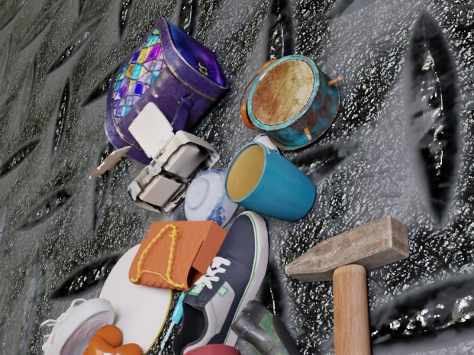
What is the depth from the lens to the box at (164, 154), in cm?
112.8
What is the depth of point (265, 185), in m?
0.901
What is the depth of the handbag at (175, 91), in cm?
123.4
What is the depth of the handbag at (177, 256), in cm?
108.4
